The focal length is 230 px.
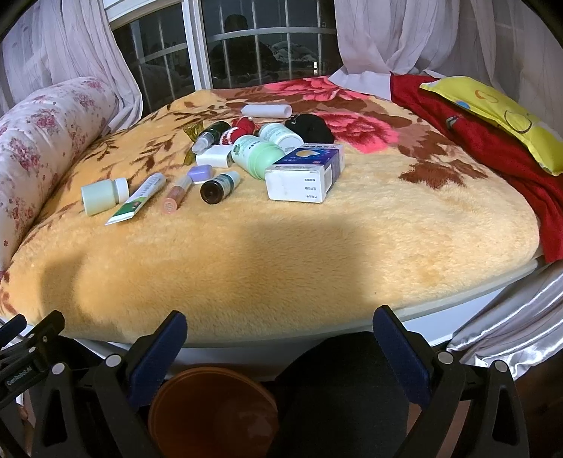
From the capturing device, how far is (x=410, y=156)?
1.066ft

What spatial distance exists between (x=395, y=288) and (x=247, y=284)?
0.347 feet

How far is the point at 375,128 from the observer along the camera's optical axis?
398 mm

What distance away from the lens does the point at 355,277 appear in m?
0.151

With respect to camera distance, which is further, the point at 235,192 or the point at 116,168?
the point at 116,168

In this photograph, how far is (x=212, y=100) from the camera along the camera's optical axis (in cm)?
57.4

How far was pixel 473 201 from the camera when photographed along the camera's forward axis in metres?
0.188

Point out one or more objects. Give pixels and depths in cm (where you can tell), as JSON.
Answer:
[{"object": "yellow pillow", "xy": [503, 118]}, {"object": "green-and-white tube", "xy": [137, 199], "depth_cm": 21.2}, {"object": "dark vial", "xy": [220, 187], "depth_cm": 21.0}, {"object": "green bottle", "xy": [257, 158], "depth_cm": 26.2}, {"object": "bed", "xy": [316, 257], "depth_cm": 16.1}, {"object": "pink tube", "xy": [176, 194], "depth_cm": 21.9}]

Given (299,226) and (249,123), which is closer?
(299,226)

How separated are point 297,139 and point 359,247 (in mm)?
198

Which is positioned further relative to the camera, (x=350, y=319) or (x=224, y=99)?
(x=224, y=99)

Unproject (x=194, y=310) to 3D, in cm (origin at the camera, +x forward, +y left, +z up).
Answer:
(15.0, 6.3, -5.8)

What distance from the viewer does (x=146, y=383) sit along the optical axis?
5.8 cm

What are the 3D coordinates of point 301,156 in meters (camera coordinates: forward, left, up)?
(0.227, -0.020, 0.074)

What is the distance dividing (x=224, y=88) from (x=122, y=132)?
39.8 cm

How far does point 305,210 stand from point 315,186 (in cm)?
2.2

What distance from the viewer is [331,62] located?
679 mm

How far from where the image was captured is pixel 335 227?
177 mm
